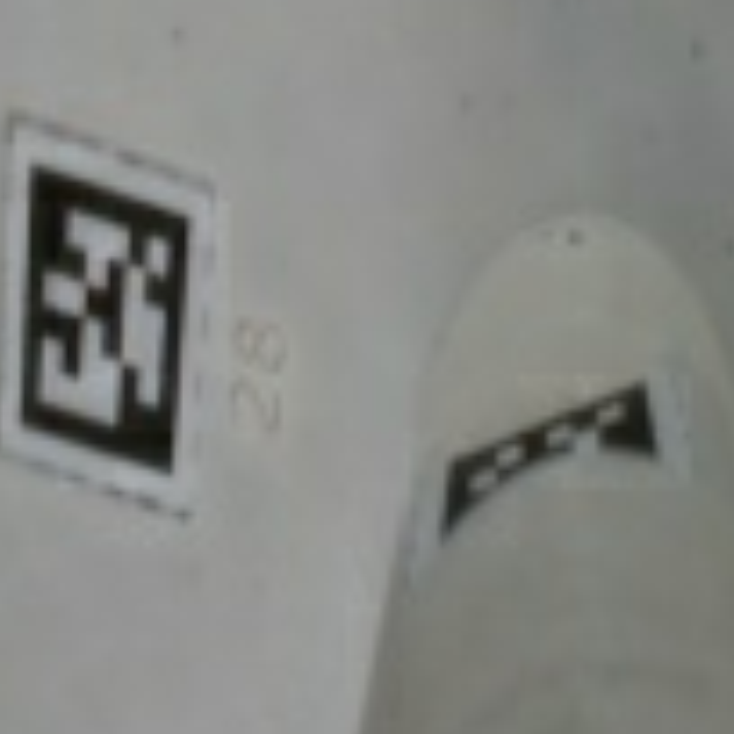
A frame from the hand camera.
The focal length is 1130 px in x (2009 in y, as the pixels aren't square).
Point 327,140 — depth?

About 145 millimeters

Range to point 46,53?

About 149 millimeters

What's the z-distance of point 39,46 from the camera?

About 149 millimeters

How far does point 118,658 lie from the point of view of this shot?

About 161 millimeters

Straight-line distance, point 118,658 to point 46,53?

About 46 millimeters

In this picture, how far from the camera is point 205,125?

About 147 millimeters

